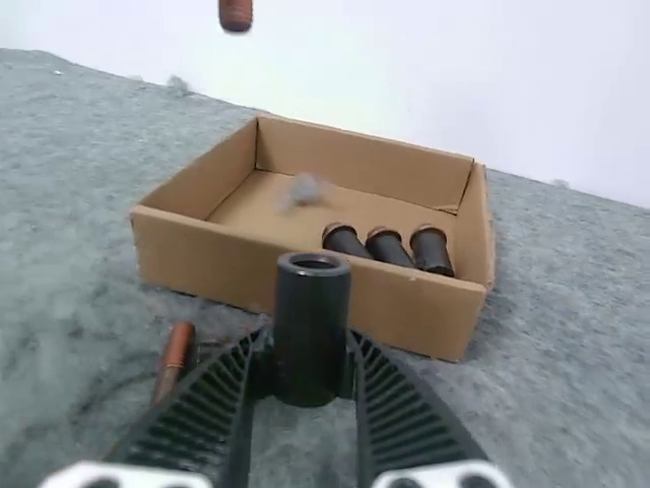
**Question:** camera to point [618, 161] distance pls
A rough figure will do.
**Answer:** Roughly 370 millimeters

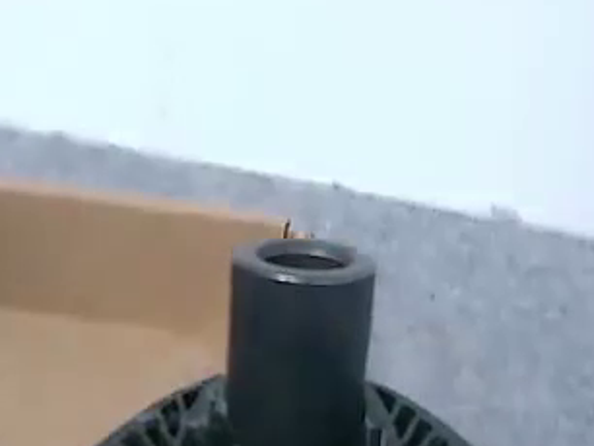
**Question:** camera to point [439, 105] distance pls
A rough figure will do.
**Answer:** Roughly 346 millimeters

